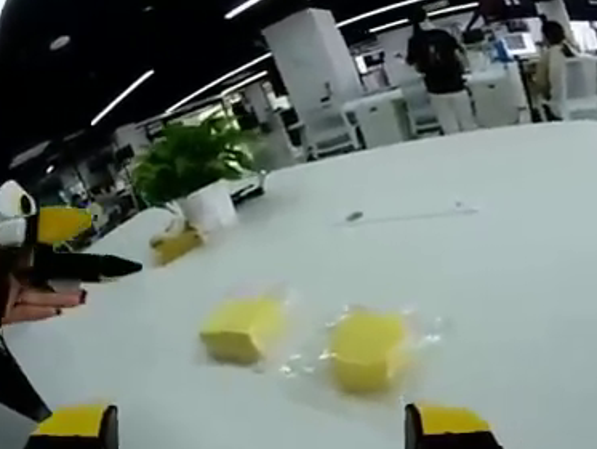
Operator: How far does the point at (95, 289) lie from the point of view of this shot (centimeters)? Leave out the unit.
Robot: 89.7
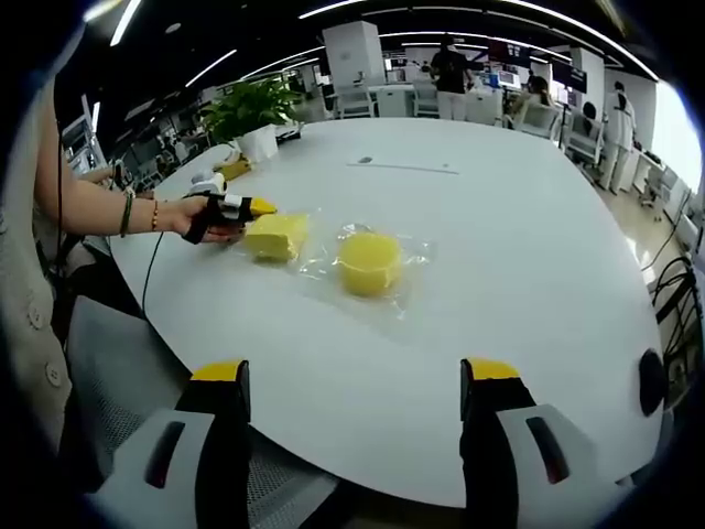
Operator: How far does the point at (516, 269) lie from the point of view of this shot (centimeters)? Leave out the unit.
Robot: 26.3
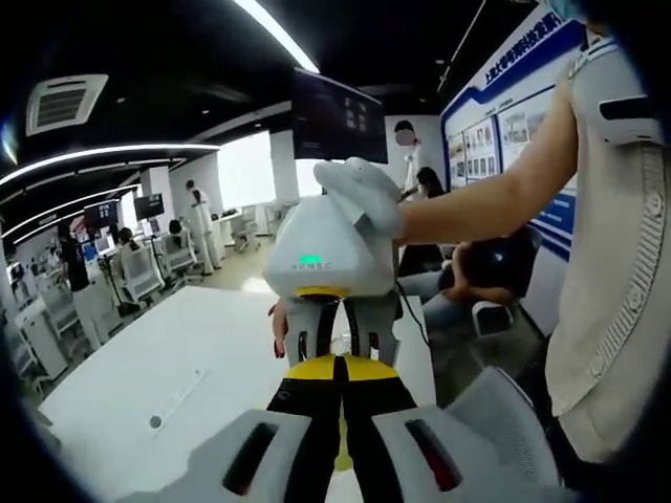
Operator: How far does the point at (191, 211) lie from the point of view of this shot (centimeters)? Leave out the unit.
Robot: 289.5
